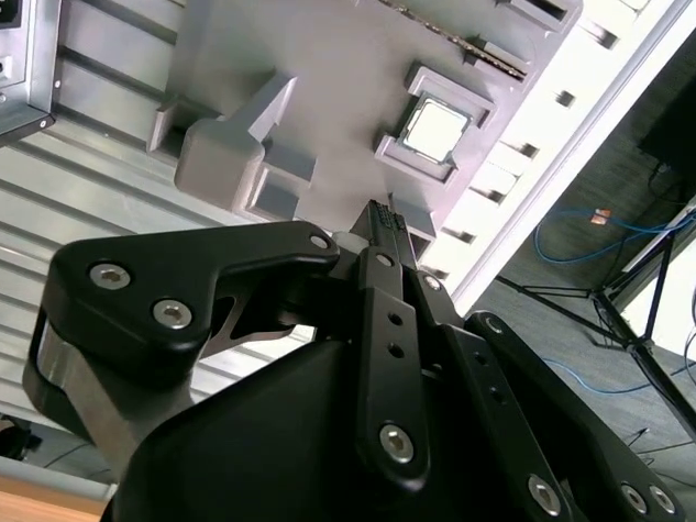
From the viewpoint of this photo, the point at column 167, row 245 is 0.087 m away.
The depth of the point at column 554, row 319 is 1.487 m.
Relative to the camera, the point at column 527, row 160 sits at a depth of 0.314 m.
The camera depth at the point at column 538, row 162 is 0.314 m.
The estimated depth of the point at column 18, row 492 from the camera is 0.795 m.
